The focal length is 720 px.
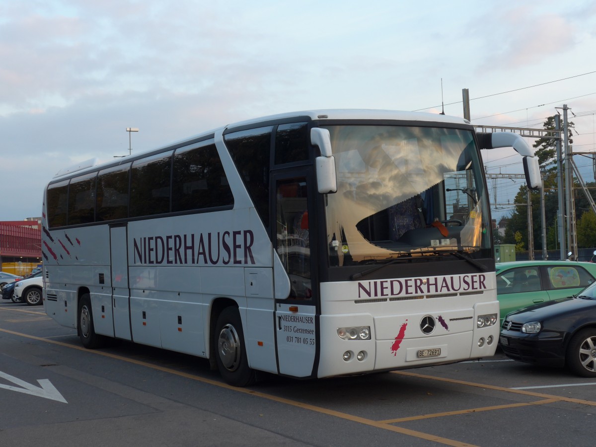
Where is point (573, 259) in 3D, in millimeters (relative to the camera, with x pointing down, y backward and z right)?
(1887, -37750, 14433)

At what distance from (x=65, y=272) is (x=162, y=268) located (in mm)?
5105

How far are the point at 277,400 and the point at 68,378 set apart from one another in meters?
3.75

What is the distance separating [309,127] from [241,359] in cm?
320

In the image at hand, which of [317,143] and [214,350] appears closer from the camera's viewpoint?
[317,143]

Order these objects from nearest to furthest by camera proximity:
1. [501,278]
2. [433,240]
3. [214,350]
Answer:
1. [433,240]
2. [214,350]
3. [501,278]

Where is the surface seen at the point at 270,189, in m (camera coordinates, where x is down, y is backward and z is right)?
(-0.40, -8.42, -0.32)

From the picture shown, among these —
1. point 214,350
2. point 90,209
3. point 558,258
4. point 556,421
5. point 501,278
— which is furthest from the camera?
point 558,258

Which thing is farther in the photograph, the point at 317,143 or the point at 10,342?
the point at 10,342

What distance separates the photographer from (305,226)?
25.9 ft

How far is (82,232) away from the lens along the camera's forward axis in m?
14.3

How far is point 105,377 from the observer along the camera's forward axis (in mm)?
10594

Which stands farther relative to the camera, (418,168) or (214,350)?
(214,350)

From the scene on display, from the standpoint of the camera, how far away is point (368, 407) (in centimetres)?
786

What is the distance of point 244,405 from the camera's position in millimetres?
8203

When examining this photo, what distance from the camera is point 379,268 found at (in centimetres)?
778

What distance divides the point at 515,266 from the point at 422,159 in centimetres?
427

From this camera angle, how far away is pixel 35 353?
1369cm

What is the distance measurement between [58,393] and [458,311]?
5146 millimetres

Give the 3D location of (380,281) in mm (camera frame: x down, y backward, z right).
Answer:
(625, -7785, 894)

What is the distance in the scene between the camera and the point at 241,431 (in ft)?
22.6

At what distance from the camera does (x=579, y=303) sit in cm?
975

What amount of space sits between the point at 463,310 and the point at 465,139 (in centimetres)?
208
